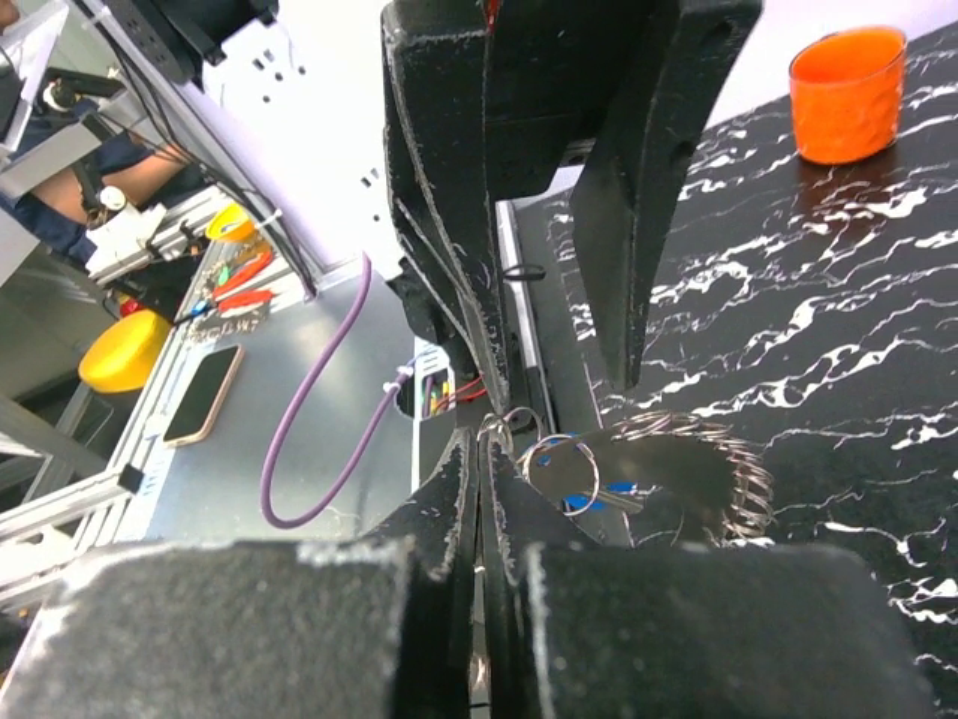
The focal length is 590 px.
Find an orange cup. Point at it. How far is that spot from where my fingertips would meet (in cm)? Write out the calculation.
Where the fingertips would meet: at (477, 442), depth: about 14.9 cm
Orange cup: at (846, 75), depth: about 53.2 cm
Forward = object depth - fingertip depth = 53.2 - 14.9 = 38.3 cm
Right of the fingertips: about 33.4 cm
Down from the fingertips: about -28.6 cm
Straight-line distance = sqrt(forward^2 + right^2 + down^2) = sqrt(38.3^2 + 33.4^2 + (-28.6)^2) = 58.3 cm
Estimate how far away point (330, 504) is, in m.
0.543
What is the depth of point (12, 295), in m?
2.571
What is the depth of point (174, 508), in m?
0.635
